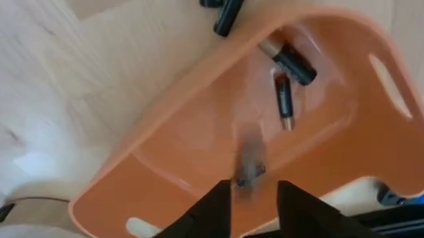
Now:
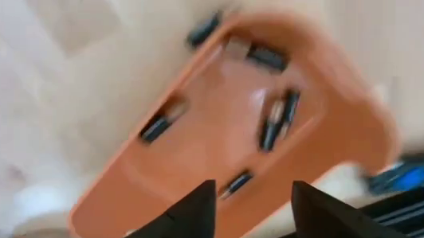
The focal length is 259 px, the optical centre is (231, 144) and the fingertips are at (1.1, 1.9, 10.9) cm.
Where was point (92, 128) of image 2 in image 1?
[98, 103]
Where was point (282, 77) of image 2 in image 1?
[308, 87]
